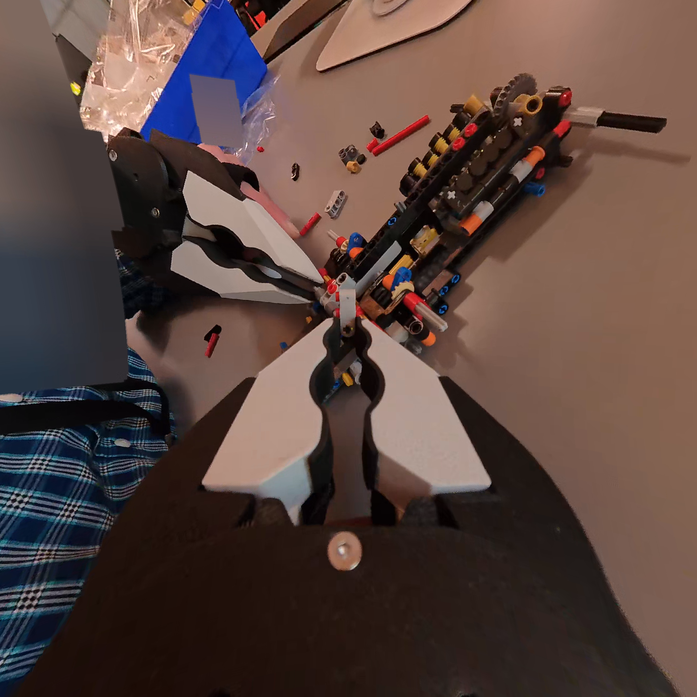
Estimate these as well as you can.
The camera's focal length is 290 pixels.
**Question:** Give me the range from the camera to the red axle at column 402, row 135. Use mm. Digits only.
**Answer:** 226

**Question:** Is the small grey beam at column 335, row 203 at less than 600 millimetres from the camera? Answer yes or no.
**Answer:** Yes

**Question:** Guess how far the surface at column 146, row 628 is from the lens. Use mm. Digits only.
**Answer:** 41

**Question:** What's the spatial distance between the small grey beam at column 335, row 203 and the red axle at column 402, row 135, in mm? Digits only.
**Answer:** 71

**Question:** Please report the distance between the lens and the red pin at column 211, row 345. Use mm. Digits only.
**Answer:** 291

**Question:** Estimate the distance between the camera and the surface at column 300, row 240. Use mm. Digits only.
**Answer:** 268

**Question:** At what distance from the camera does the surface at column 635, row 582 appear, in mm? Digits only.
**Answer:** 90

